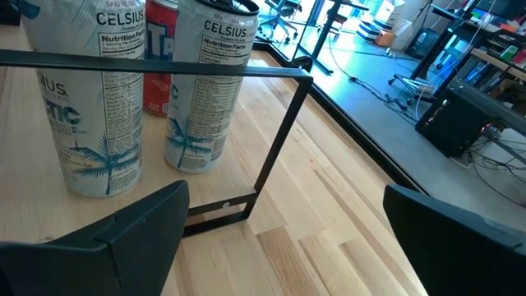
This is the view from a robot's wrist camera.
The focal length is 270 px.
1. What lateral offset do the fingertips have to make up to be aligned with the red can? Give it in cm.
left 11.3 centimetres
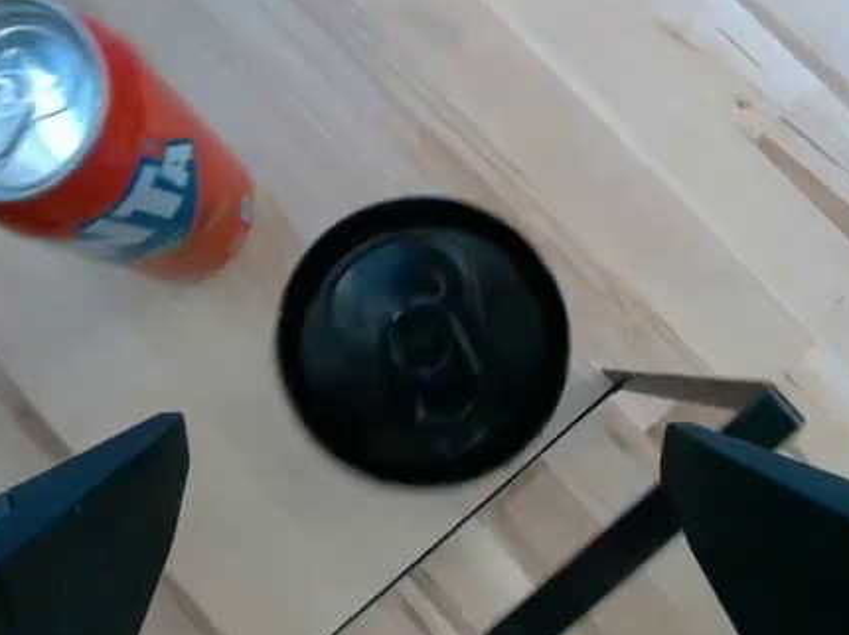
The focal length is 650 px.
2. What lateral offset do the fingertips have to make up to be aligned with the can? Give it in cm.
left 9.4 centimetres
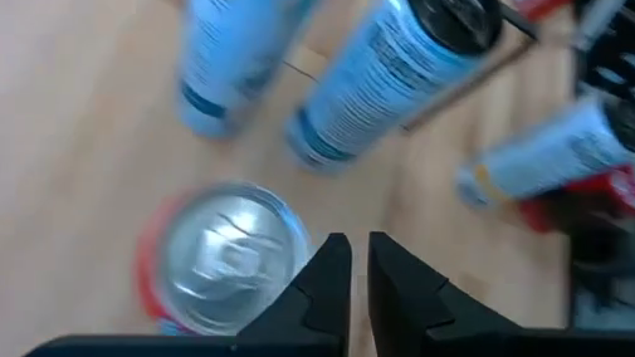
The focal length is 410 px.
3. What lateral offset do the fingertips have to make up to be aligned with the can located at (426, 34)? Give it in cm.
right 3.4 centimetres
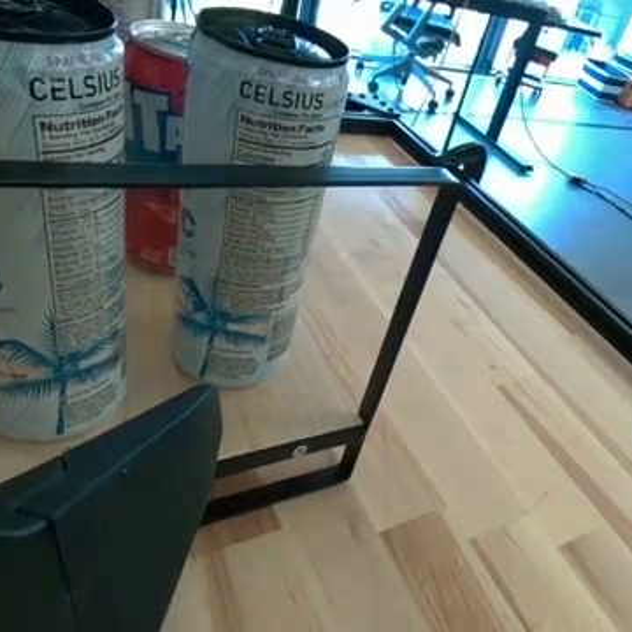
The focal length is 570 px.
4. What lateral offset do the fingertips have to make up to be aligned with the red can located at (158, 37)? Give it in cm.
left 11.9 centimetres
